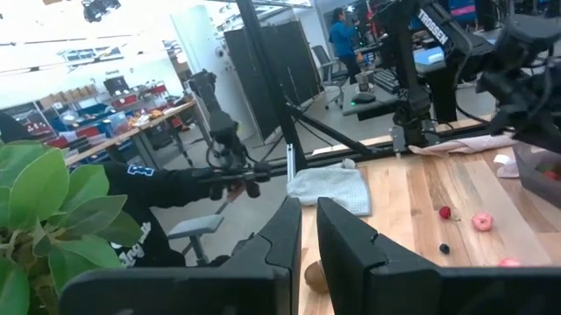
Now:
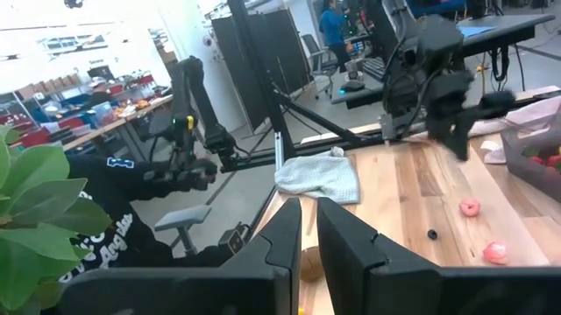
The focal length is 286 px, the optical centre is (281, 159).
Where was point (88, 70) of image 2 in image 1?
[104, 81]
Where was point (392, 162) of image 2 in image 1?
[403, 175]
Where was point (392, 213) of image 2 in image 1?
[404, 226]
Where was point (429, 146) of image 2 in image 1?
[441, 159]
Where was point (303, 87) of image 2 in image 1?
[314, 97]
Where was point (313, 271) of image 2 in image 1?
[325, 283]
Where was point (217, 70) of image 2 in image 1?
[229, 80]
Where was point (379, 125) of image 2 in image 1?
[391, 137]
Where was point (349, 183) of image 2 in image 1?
[360, 195]
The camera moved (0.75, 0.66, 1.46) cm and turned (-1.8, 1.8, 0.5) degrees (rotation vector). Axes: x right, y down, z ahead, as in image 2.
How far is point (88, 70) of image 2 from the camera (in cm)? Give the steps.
Match in image 1: (104, 81)
Lens distortion: small
Without the rotation = (104, 81) rotated by (1.8, -1.8, -0.5) degrees = (89, 71)
Shift in x = 89 − 88 = 1 px, too small to triangulate
Depth by eye ≈ 412.9 cm
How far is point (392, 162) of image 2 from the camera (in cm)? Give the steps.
Match in image 1: (403, 175)
Lens distortion: small
Without the rotation = (403, 175) rotated by (1.8, -1.8, -0.5) degrees = (392, 165)
Shift in y = 165 − 162 = 3 px, too small to triangulate
Depth by eye ≈ 72.8 cm
